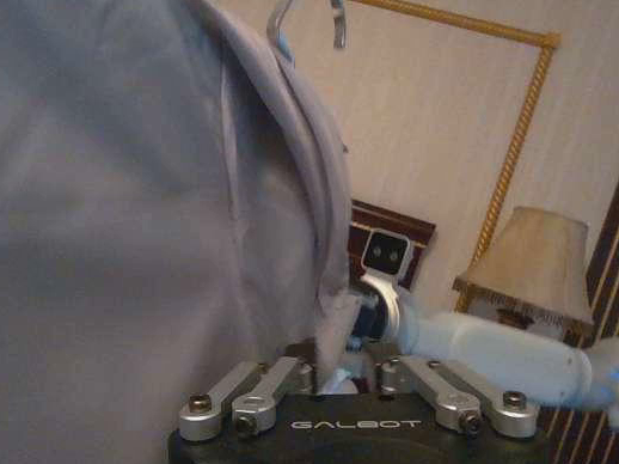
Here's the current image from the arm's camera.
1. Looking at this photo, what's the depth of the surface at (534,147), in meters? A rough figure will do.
It's about 1.73 meters away.
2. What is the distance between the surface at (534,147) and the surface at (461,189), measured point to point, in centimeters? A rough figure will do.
I'd say 30 centimeters.
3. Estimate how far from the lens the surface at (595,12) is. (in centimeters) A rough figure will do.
That's 172 centimeters.
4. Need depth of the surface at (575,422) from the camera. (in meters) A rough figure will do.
1.64 meters from the camera.
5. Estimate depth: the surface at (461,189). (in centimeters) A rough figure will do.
It's about 177 centimeters away.
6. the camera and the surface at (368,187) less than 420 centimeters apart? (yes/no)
yes
